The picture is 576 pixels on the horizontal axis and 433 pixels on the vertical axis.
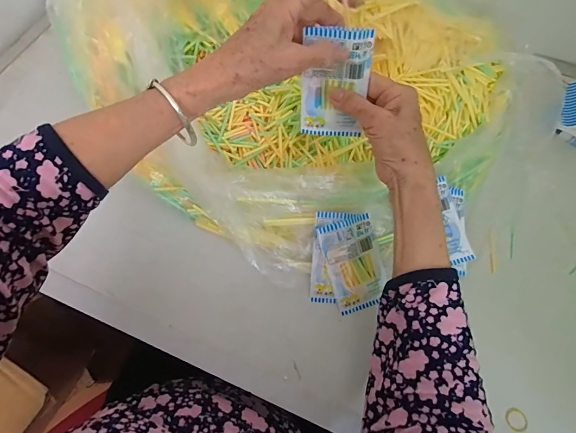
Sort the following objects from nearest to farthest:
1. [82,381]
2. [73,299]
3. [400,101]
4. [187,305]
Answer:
1. [400,101]
2. [73,299]
3. [187,305]
4. [82,381]

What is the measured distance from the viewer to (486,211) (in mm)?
424

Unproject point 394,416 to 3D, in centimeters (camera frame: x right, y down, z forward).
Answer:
(8.5, 15.9, 26.8)

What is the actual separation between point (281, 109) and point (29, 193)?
0.303 metres

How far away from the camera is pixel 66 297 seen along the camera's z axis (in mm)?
350

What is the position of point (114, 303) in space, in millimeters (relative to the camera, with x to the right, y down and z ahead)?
(-192, 97, 374)

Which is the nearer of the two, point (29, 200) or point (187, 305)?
point (29, 200)

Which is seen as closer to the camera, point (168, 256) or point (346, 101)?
point (346, 101)

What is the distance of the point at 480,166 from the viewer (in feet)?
1.452

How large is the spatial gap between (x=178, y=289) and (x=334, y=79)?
0.958 ft

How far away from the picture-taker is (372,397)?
0.301 m

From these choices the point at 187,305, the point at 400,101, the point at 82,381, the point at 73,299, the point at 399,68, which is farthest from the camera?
the point at 82,381

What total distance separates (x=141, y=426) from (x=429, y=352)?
10.11 inches

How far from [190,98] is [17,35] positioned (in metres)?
0.471

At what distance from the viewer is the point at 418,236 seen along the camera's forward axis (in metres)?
0.297

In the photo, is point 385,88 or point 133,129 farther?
point 385,88

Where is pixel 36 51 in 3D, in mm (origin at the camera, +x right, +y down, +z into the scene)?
(-388, -254, 520)

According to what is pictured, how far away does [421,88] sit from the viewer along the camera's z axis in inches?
18.23

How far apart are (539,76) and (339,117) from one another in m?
0.305

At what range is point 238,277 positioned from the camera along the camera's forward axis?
16.43 inches

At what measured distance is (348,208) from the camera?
1.297 feet

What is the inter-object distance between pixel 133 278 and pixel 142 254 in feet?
0.096

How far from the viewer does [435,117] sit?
1.470ft
